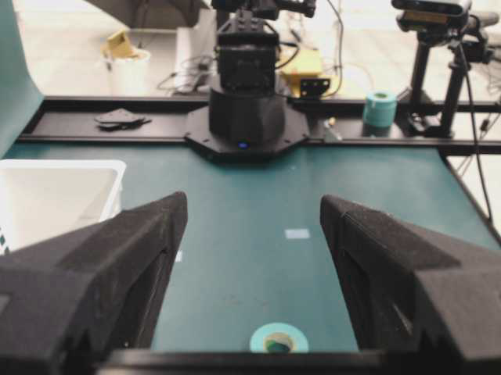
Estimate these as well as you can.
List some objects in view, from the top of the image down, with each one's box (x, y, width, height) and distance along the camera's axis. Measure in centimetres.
1. yellow box: [281, 48, 42, 37]; 106.0 cm
2. teal tape roll: [363, 91, 35, 37]; 90.6 cm
3. white plastic bin: [0, 160, 126, 92]; 54.4 cm
4. teal tape roll: [250, 323, 59, 30]; 47.9 cm

